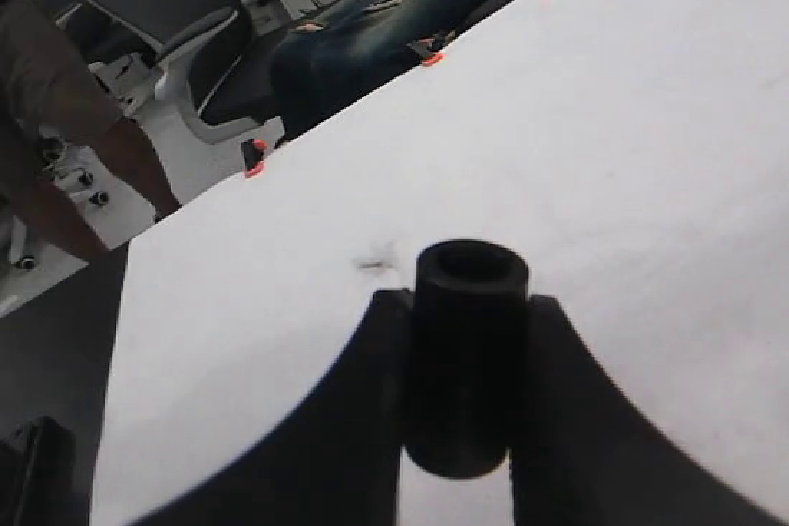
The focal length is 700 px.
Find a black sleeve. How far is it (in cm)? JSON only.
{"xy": [469, 323], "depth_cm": 9.9}
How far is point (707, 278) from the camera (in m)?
0.32
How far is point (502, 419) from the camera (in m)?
0.10
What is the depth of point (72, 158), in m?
3.30
